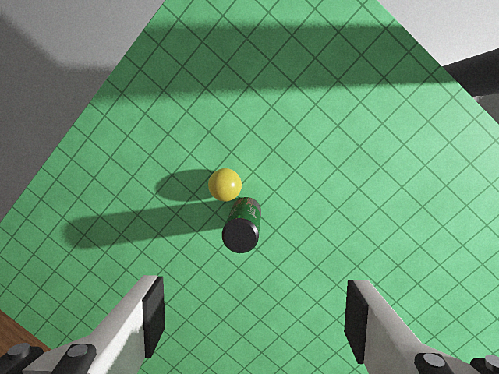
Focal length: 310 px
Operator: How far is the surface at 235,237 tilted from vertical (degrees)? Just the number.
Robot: 90
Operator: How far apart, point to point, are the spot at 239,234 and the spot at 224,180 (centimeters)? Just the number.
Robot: 11
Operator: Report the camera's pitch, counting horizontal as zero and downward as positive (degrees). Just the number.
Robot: 78
